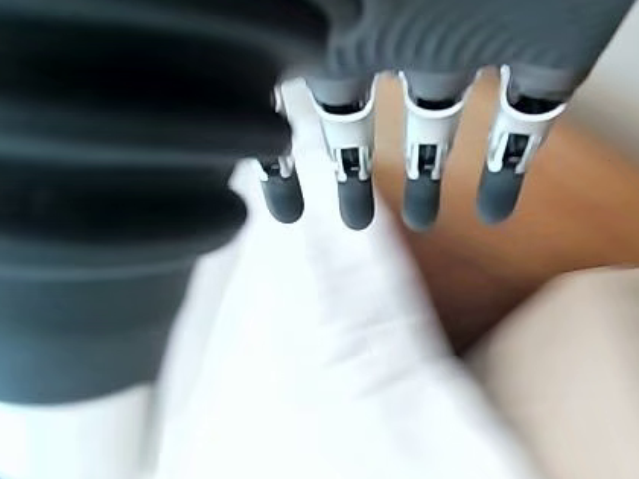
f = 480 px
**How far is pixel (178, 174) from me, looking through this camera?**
7.2 cm

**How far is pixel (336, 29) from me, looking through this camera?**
7.0 cm

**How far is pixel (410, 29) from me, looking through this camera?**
7.5 cm

